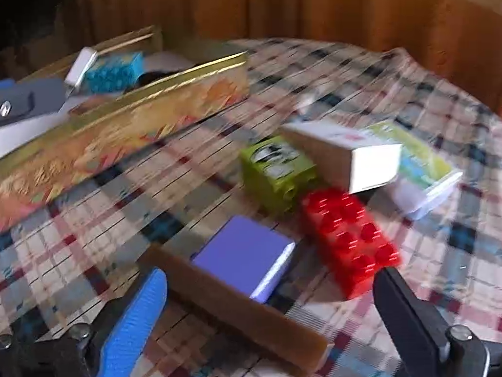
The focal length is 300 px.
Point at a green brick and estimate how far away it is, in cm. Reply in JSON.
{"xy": [275, 169], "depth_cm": 17.3}
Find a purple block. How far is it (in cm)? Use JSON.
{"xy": [245, 255], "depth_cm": 14.2}
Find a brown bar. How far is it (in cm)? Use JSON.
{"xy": [236, 316], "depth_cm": 11.5}
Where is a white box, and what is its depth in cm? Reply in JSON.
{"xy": [342, 154], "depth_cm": 16.1}
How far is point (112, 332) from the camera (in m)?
0.070
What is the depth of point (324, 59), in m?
0.379
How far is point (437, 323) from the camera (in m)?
0.072
